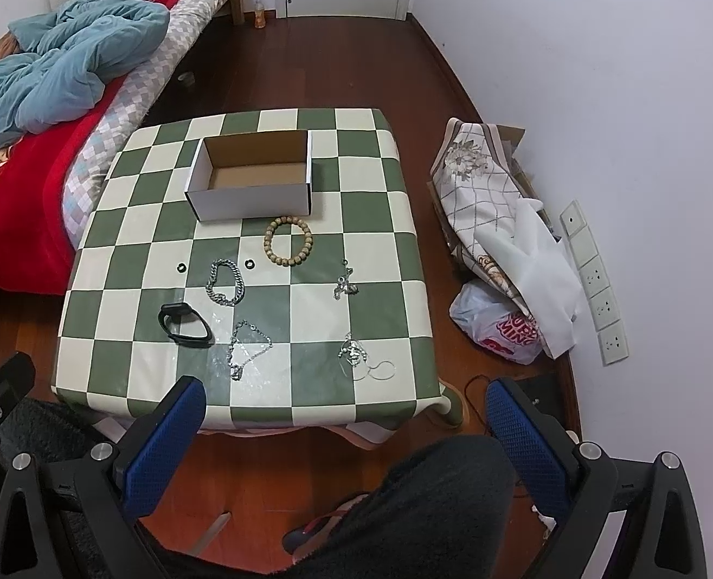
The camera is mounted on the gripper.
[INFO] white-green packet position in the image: White-green packet not visible
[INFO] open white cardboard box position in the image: (x=251, y=200)
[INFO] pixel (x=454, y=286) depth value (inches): 39
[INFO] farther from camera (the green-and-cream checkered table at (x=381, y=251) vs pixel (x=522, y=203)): pixel (x=522, y=203)
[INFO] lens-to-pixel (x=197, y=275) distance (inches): 17
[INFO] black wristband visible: True
